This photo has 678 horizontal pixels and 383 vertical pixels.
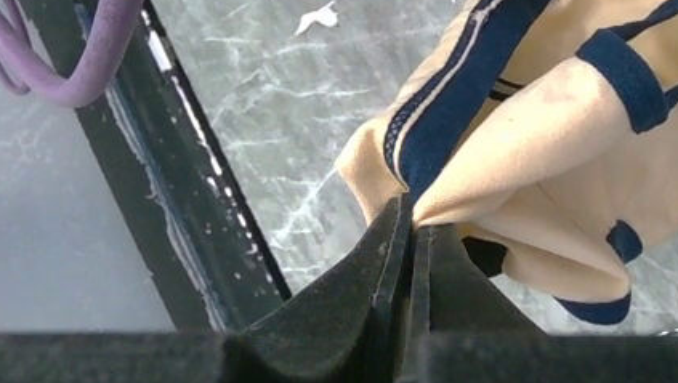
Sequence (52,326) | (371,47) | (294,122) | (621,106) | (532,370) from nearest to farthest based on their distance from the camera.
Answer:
(532,370)
(621,106)
(371,47)
(294,122)
(52,326)

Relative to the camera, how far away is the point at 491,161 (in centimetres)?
13.1

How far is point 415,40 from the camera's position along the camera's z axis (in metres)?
0.369

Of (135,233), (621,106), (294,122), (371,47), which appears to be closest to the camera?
(621,106)

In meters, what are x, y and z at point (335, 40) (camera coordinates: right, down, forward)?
(-0.001, -0.088, 0.404)

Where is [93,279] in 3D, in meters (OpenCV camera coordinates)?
(-0.197, 0.070, 0.615)

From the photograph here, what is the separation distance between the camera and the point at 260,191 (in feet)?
1.549

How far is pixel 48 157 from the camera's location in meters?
0.617

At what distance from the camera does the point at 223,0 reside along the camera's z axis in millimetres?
455

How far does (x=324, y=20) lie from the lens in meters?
0.406

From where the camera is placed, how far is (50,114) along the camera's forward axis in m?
0.600

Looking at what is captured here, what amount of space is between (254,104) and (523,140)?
0.342 meters

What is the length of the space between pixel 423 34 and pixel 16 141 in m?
0.427

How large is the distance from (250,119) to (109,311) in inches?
9.47

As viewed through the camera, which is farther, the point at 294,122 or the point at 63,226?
the point at 63,226

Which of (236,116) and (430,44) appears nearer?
(430,44)

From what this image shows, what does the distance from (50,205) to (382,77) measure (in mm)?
367

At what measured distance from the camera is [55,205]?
62.7cm

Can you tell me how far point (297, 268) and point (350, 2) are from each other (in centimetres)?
17.6

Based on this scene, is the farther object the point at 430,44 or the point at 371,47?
the point at 371,47

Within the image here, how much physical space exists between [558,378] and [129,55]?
533 millimetres

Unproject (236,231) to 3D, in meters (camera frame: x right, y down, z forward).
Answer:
(-0.068, 0.026, 0.495)

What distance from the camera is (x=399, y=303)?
94 millimetres
